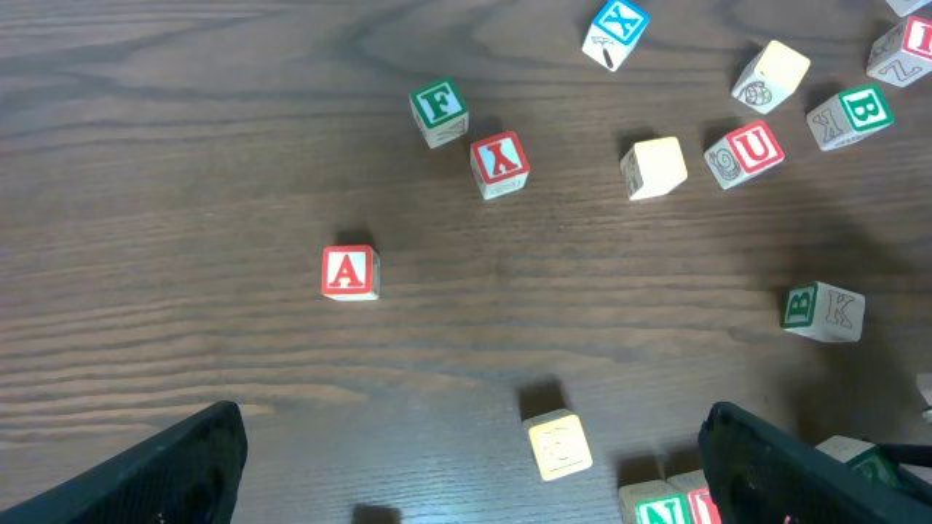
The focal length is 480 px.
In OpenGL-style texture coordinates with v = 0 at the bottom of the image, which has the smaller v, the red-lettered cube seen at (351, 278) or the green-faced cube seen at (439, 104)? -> the red-lettered cube
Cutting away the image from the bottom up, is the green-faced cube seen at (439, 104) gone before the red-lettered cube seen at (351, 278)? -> no
